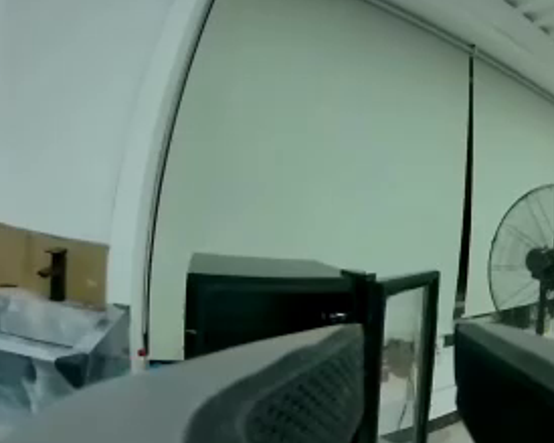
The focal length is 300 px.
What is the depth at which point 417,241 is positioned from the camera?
1.633 metres

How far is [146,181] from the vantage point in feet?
4.023

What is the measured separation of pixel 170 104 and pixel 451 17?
1.768 meters

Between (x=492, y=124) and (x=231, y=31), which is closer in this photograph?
(x=231, y=31)

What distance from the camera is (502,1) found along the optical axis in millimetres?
1427

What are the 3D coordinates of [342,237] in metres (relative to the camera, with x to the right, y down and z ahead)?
(0.324, 0.086, 1.546)

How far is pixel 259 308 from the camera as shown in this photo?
64.0 cm

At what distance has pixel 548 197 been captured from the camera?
101.0 centimetres

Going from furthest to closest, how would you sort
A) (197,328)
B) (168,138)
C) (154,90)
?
(168,138), (154,90), (197,328)

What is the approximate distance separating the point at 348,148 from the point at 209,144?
26.81 inches

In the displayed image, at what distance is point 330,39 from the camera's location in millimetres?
1503

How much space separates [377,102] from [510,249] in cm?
108.2

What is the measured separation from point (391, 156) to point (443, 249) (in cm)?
67.8

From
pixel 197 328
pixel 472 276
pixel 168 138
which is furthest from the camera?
pixel 472 276

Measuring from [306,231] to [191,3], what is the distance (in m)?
1.147

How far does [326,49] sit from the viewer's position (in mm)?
1501

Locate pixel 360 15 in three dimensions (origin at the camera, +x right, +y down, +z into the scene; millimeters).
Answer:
(411, -1225, 1533)

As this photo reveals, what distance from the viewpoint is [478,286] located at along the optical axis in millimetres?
1722

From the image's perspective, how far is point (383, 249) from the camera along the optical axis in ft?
5.222

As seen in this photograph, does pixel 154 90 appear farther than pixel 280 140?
No

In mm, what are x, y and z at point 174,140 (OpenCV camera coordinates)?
(-461, -340, 1396)

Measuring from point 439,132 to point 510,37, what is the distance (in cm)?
100.1

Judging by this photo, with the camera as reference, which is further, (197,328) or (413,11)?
(413,11)
